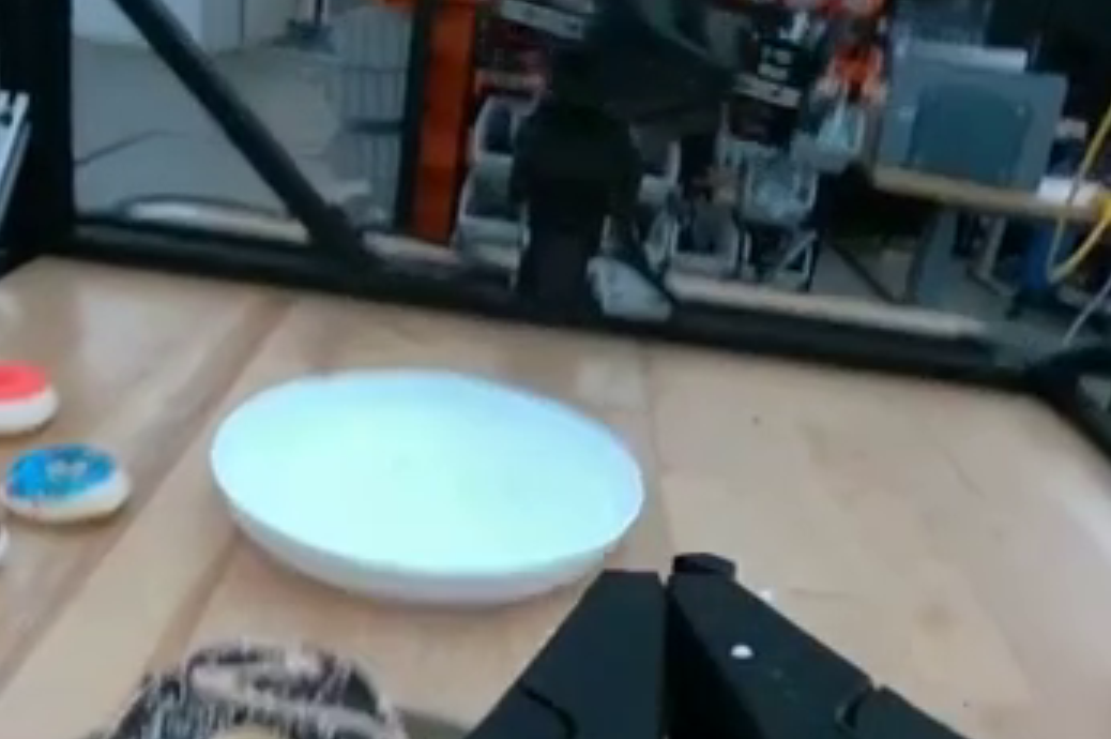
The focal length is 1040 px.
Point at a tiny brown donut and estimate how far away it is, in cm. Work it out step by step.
Pixel: (271, 714)
Endpoints: (113, 726), (402, 726)
Apparent span = 402 - 113 = 289 px
Real span ≈ 7.4 cm
Depth = focal length · real span / apparent span = 1040 · 7.4 / 289 = 26.6 cm
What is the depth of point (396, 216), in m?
2.48
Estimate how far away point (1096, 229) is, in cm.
217.7
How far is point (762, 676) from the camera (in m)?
0.08
